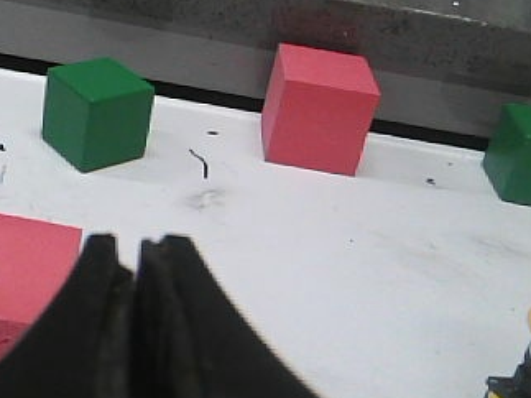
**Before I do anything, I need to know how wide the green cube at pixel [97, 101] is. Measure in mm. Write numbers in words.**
Sixty-three millimetres

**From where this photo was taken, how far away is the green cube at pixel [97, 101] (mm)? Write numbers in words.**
Four hundred sixty millimetres

